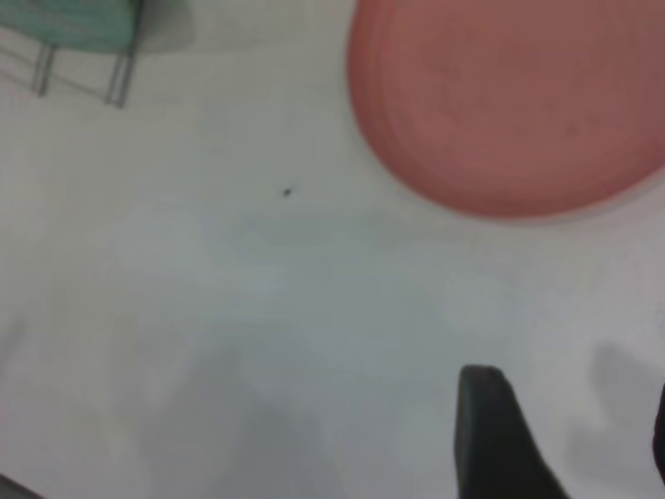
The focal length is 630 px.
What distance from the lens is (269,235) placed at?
0.391 m

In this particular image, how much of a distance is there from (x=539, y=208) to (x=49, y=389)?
1.140 ft

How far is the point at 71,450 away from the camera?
43.0 centimetres

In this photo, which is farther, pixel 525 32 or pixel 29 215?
pixel 29 215

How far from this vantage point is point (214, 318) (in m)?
0.398

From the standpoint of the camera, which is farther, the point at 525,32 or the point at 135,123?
the point at 135,123

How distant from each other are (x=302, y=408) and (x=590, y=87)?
23.0 centimetres

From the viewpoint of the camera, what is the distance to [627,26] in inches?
12.65

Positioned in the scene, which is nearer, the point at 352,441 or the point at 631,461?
the point at 631,461

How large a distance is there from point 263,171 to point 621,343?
226 mm

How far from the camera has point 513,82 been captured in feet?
1.118

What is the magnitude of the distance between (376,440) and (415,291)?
0.083m

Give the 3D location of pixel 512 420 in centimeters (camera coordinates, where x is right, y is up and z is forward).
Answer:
(3.0, -2.6, 10.1)

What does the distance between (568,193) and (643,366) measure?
8.9 centimetres

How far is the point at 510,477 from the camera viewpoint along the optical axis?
0.285ft

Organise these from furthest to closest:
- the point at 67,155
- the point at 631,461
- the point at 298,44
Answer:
the point at 67,155 → the point at 298,44 → the point at 631,461

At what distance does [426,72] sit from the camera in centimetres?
36.2

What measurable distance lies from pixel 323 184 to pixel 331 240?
0.036 metres

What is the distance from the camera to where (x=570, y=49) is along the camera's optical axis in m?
0.331

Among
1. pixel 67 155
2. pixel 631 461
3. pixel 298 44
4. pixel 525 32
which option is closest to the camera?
pixel 631 461

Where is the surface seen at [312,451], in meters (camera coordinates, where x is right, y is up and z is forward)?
(-0.008, -0.111, 0.356)

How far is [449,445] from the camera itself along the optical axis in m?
0.325

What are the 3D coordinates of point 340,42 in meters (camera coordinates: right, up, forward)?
(0.008, 0.132, 0.392)
